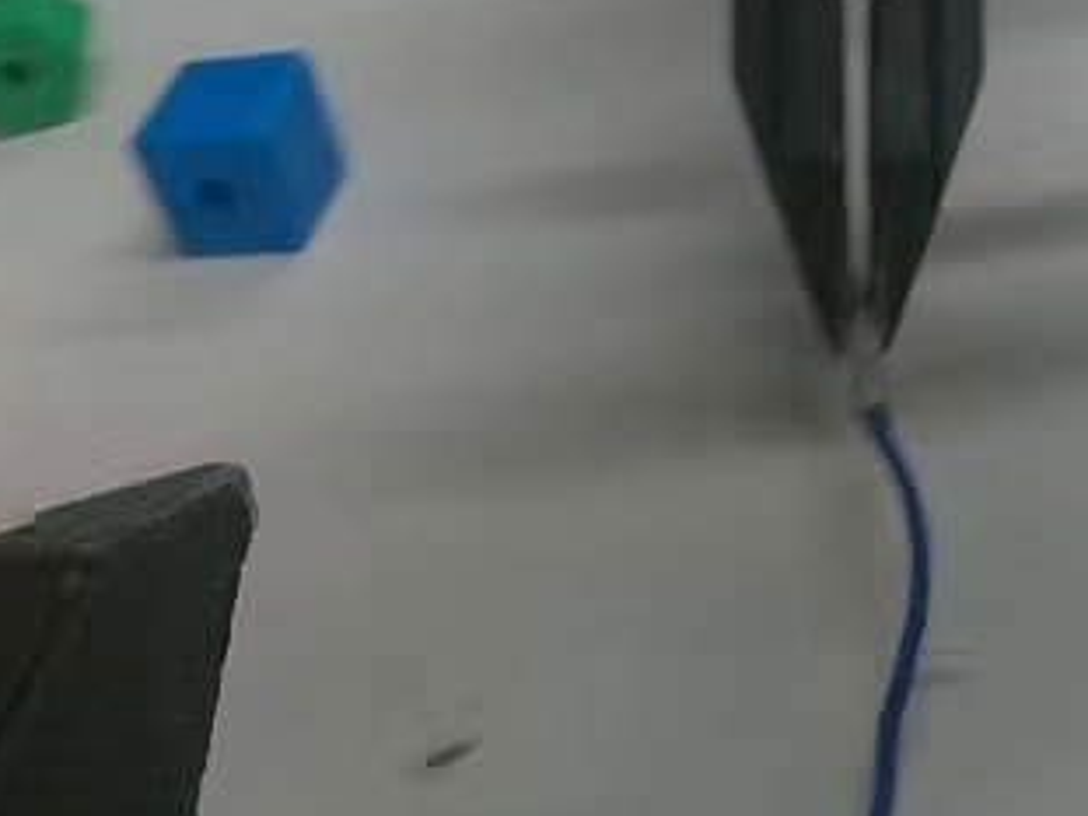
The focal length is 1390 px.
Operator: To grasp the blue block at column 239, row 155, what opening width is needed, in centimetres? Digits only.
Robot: 3.8
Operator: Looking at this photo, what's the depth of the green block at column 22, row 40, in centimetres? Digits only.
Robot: 31.8
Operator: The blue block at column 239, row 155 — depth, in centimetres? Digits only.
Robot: 25.6
